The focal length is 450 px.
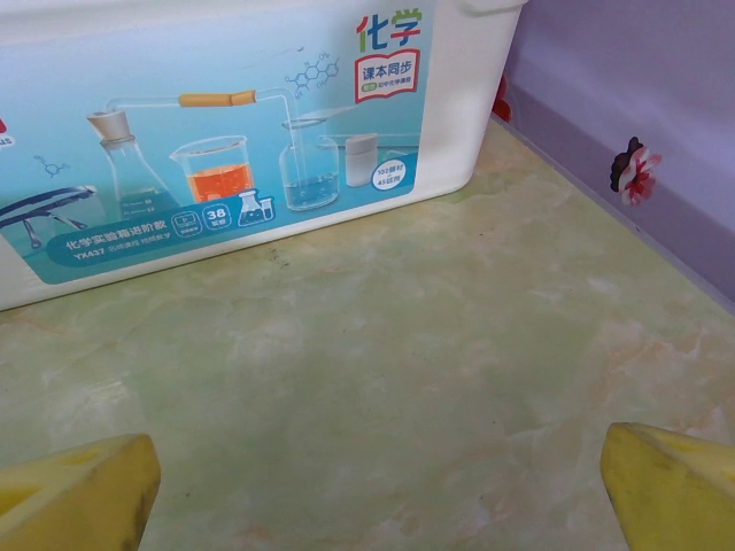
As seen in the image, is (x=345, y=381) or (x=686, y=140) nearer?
(x=345, y=381)

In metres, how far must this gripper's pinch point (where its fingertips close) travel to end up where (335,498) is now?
0.073

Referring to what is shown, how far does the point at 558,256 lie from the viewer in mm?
233

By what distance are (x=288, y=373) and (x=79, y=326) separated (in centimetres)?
10.2

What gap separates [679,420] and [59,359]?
0.255 metres

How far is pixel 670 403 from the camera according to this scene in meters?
0.176

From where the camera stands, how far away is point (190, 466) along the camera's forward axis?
0.526ft

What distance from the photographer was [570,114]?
1.163 feet

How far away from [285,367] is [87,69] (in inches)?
5.03

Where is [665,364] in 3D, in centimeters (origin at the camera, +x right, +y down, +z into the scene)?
(12.5, 3.8, 18.8)

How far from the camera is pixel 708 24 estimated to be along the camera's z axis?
0.807ft

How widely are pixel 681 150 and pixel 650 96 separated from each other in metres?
0.041

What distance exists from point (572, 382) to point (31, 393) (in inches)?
8.71

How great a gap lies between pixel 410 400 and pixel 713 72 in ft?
0.827

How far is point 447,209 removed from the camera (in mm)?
259

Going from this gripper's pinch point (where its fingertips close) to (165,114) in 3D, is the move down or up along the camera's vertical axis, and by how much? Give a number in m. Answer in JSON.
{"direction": "up", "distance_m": 0.096}

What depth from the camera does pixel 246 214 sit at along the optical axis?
212 millimetres

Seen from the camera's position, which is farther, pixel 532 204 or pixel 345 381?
pixel 532 204

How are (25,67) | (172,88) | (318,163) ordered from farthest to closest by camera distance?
(318,163) > (172,88) > (25,67)

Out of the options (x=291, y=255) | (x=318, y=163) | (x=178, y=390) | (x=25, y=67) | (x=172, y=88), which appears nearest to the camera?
(x=25, y=67)

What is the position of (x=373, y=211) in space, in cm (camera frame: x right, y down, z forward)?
(0.2, -3.6, 24.7)

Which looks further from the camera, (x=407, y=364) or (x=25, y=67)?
(x=407, y=364)

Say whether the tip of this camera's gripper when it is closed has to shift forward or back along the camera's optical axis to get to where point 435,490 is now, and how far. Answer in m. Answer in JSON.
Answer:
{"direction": "forward", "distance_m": 0.062}

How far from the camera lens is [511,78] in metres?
0.406

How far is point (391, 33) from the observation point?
0.175 metres

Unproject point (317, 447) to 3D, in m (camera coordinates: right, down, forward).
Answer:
(-0.020, 0.063, 0.165)

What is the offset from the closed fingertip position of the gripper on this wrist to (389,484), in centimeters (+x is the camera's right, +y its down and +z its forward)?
(0.5, 3.7, 6.3)
